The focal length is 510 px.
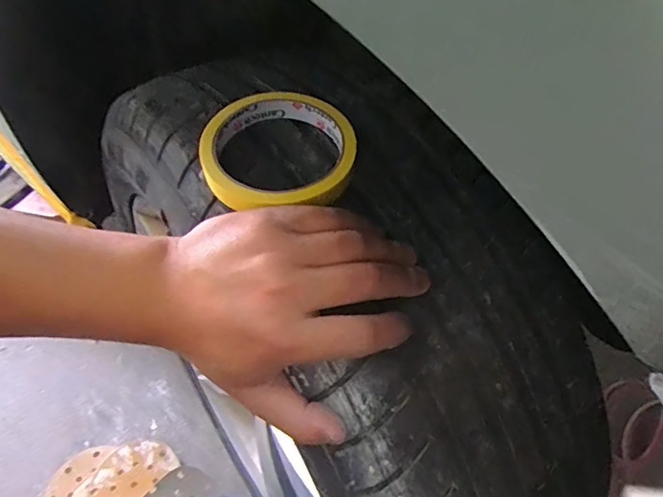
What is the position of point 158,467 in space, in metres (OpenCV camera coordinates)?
(-0.293, 0.374, 0.896)

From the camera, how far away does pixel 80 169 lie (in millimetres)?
844

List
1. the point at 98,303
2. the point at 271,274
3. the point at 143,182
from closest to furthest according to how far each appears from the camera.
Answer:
the point at 271,274
the point at 98,303
the point at 143,182

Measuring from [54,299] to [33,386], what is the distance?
0.94 metres

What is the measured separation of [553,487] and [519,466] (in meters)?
0.04

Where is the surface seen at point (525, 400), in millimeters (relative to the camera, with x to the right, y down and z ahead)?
(123, 96, 311)

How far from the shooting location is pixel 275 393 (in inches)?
10.54

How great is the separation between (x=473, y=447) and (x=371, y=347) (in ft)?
0.33

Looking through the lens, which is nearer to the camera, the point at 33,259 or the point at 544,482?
the point at 33,259

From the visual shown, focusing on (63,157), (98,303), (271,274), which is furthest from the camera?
(63,157)

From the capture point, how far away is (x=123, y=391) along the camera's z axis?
1024mm

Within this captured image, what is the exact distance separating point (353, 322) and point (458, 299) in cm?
8.7

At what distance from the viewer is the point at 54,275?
27.1 centimetres

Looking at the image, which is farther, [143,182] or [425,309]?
[143,182]

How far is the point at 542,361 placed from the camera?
321mm

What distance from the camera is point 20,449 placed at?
3.118 ft

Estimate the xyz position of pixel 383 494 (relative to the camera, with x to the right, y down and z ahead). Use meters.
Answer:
(0.029, 0.135, 0.278)

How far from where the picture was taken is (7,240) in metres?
0.27

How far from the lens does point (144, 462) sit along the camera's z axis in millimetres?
915

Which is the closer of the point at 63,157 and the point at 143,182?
the point at 143,182

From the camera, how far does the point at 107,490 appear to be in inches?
34.83

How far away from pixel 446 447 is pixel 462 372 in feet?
0.14

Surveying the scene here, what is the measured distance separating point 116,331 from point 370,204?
157 millimetres
